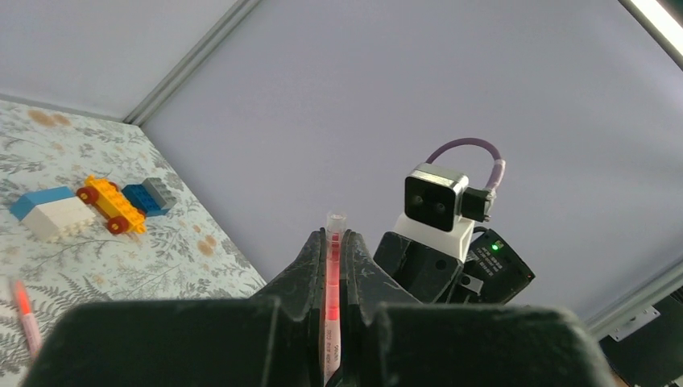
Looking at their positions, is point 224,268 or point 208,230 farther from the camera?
point 208,230

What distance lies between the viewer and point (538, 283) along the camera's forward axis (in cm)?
74.5

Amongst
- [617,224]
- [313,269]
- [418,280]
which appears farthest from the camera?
[617,224]

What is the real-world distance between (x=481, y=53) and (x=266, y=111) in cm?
49.2

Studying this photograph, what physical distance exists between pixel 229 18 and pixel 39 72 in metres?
0.384

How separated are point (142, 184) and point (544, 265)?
83.5cm

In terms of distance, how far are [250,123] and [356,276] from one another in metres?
0.789

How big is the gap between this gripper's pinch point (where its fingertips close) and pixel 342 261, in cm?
4.4

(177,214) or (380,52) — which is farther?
(380,52)

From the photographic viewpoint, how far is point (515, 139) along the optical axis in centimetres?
73.4

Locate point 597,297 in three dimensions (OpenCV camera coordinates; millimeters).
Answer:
(541, 213, 730)

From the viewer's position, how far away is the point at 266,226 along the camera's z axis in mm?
832

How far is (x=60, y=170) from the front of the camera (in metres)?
0.541

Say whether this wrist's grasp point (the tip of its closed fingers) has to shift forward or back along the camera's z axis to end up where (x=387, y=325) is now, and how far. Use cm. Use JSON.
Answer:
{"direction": "back", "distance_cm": 11.6}

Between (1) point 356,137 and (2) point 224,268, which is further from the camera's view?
(1) point 356,137

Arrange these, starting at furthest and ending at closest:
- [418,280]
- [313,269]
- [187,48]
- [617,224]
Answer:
[187,48]
[617,224]
[418,280]
[313,269]

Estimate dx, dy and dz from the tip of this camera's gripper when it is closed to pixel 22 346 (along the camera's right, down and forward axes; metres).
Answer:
(-0.317, 0.130, 0.193)

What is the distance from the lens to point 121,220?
539 mm

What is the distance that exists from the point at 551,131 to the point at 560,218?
187mm

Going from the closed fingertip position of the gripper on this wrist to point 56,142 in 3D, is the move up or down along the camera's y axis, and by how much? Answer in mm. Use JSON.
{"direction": "up", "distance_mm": 111}

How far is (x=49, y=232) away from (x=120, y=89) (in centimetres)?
44.1

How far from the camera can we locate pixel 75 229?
0.466 metres

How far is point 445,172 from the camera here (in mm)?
257

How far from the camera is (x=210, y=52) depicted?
822 mm

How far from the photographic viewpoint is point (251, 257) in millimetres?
841

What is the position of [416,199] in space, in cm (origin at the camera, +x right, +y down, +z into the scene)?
(5.5, 0.2, 26.1)

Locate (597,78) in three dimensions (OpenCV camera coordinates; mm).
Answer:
(519, -242, 700)
